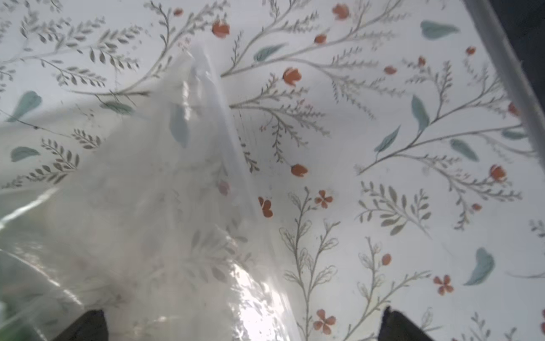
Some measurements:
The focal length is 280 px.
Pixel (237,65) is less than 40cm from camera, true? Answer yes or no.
Yes.

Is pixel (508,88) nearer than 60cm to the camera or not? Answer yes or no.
Yes.

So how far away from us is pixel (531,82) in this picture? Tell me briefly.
The depth at pixel (531,82) is 29.4cm.

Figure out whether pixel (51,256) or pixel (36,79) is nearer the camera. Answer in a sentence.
Looking at pixel (36,79) and pixel (51,256), what sits nearer the lens is pixel (51,256).

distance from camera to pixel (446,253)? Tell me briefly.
The distance between the lens and pixel (446,253) is 20.9cm.

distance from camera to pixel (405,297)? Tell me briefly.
Pixel (405,297) is at a depth of 20.0cm.

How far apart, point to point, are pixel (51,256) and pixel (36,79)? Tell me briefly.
Going straight from pixel (51,256) to pixel (36,79) covers 14.0cm.

